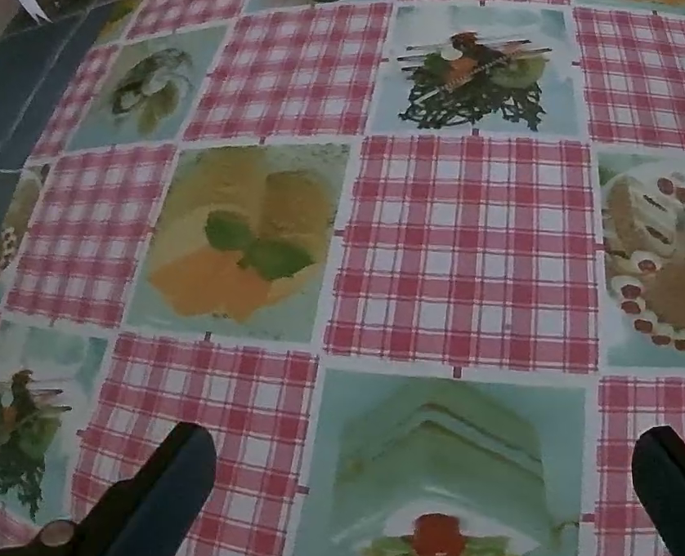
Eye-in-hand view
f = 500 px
I want to know how far point (72, 247) is from the camera.

Approximately 299 mm

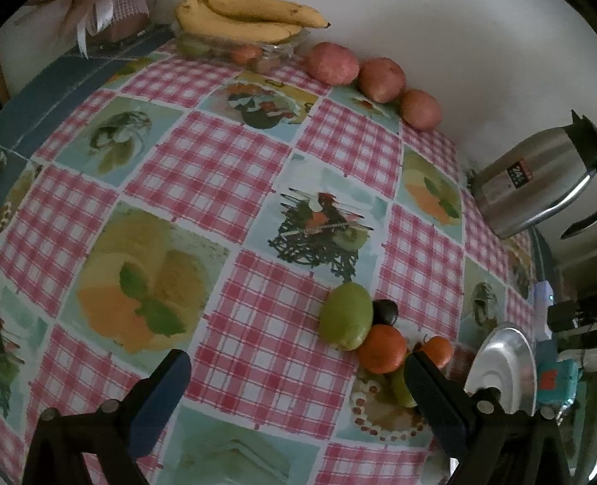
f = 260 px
I want to know how far point (187, 390) is from the camera.

Approximately 147 mm

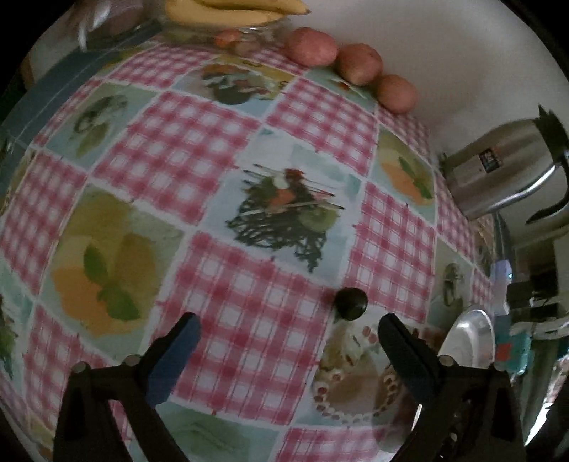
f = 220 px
I want to know how far point (365, 321) is from the camera.

Approximately 179 mm

